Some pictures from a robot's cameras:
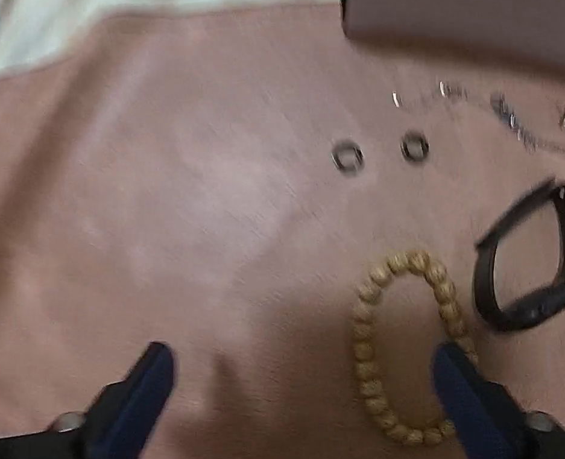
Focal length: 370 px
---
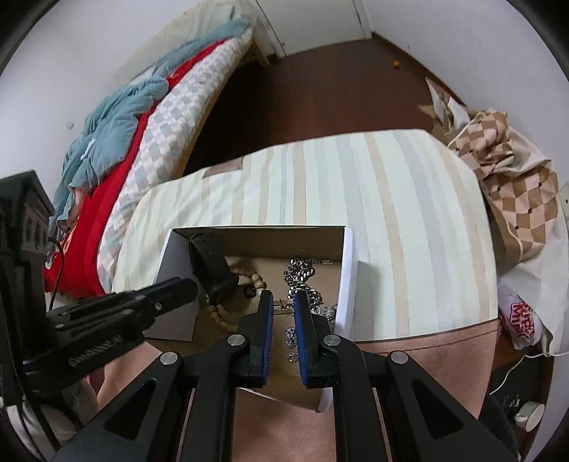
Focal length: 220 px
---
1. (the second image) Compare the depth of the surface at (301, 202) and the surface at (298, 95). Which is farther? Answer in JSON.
{"value": "surface at (298, 95)"}
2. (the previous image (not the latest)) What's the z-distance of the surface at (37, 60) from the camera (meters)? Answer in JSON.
{"value_m": 0.191}
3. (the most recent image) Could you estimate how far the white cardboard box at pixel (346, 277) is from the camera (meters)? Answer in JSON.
{"value_m": 0.125}
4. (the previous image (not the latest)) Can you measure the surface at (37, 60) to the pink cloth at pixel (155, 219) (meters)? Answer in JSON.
{"value_m": 0.155}
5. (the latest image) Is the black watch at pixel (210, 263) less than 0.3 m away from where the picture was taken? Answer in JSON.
{"value": true}
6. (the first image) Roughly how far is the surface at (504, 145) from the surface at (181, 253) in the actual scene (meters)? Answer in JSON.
{"value_m": 0.166}
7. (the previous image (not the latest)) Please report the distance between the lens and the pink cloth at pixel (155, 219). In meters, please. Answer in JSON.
{"value_m": 0.168}
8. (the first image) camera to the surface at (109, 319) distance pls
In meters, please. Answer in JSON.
{"value_m": 0.164}
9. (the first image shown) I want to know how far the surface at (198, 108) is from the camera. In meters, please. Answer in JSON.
{"value_m": 0.174}
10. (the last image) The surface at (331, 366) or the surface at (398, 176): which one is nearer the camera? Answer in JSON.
{"value": "surface at (331, 366)"}
